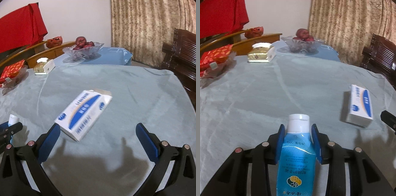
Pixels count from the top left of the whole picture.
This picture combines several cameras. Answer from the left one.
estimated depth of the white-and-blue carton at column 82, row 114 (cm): 16
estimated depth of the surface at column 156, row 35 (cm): 123
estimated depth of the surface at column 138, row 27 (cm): 139
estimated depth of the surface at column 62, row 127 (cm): 15
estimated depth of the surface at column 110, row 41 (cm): 208
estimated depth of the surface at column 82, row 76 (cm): 35
